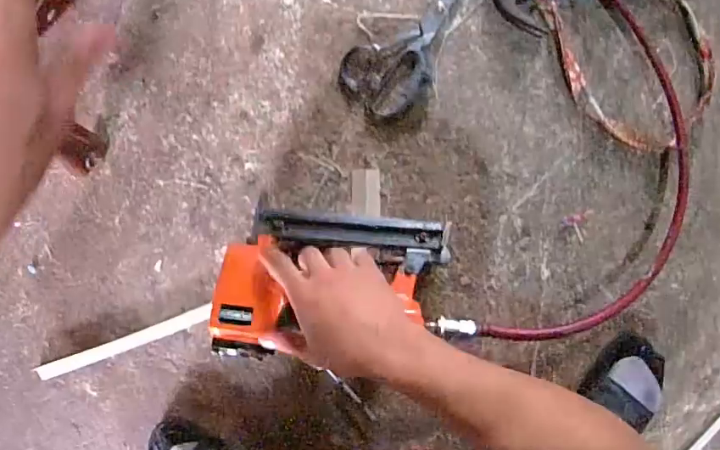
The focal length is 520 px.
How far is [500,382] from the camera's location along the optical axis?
0.35m

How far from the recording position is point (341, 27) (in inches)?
20.82

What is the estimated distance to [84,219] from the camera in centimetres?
56.1

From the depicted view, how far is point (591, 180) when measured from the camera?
0.53 m

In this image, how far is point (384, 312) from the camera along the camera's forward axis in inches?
15.22

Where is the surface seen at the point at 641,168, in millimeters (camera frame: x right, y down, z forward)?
(326, -52, 527)

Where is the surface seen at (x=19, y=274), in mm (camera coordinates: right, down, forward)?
(-433, 76, 567)

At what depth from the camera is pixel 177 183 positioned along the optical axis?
1.803ft

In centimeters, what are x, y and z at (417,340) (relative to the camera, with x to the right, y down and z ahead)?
(4.5, 8.4, 37.7)

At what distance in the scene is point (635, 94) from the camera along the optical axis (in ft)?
1.73

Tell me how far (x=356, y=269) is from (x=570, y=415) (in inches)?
8.41

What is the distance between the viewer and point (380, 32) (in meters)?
0.53

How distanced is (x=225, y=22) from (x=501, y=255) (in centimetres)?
39.4

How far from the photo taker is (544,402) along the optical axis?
340mm
